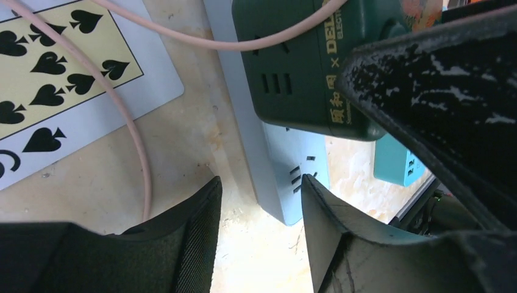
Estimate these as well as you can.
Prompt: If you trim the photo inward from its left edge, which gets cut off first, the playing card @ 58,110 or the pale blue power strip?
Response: The playing card.

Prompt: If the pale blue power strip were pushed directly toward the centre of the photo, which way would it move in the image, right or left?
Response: Left.

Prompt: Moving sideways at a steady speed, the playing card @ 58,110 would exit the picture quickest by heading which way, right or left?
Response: Left.

